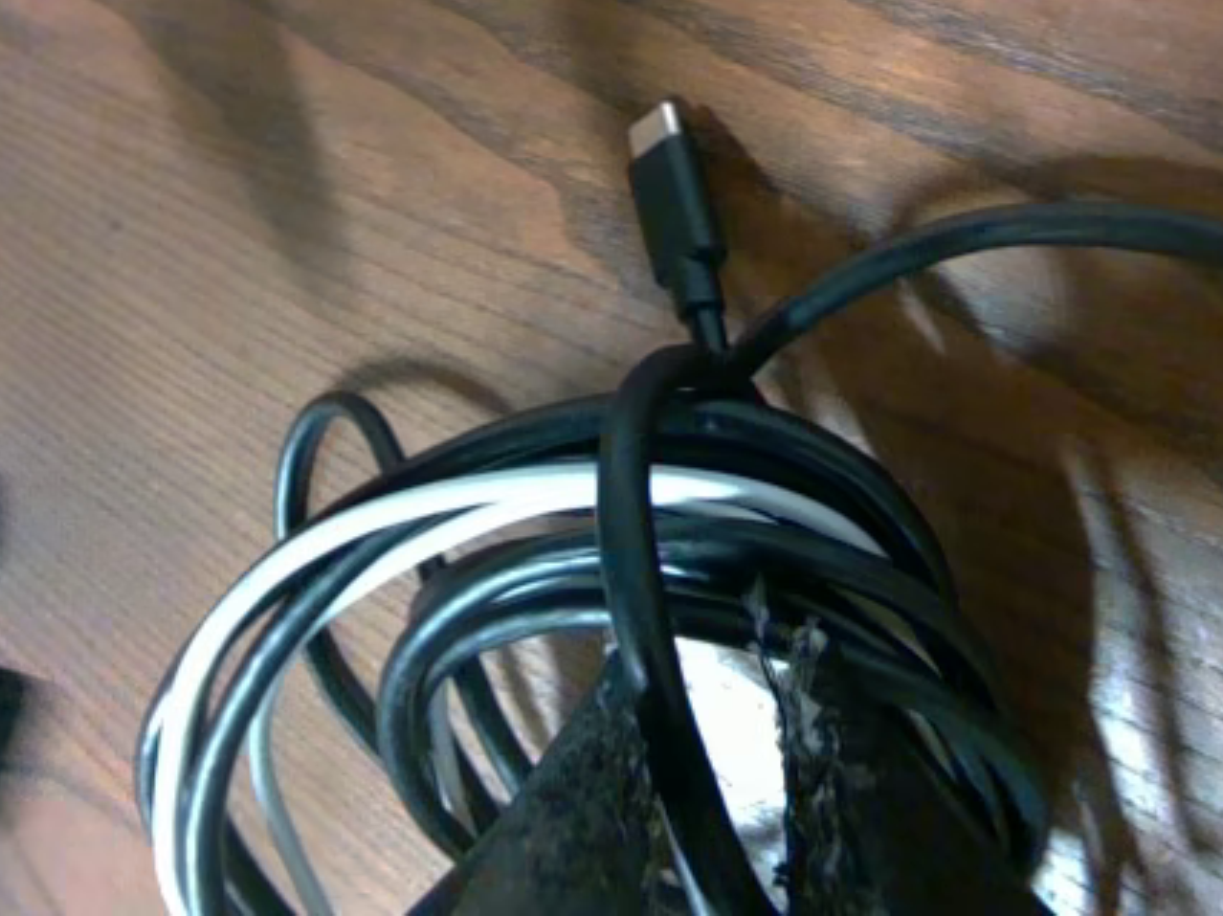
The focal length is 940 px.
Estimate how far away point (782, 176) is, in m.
0.123
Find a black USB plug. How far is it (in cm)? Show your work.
Location: (681, 228)
Opposite edges: (643, 242), (717, 218)
Size in the image = √((717 − 643)² + (242 − 218)²) = 78 px
True size ≈ 1.1 cm
Depth = focal length × true size / size in the image = 940 × 1.1 / 78 = 13.3 cm
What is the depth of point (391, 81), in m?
0.152
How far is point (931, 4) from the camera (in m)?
0.110
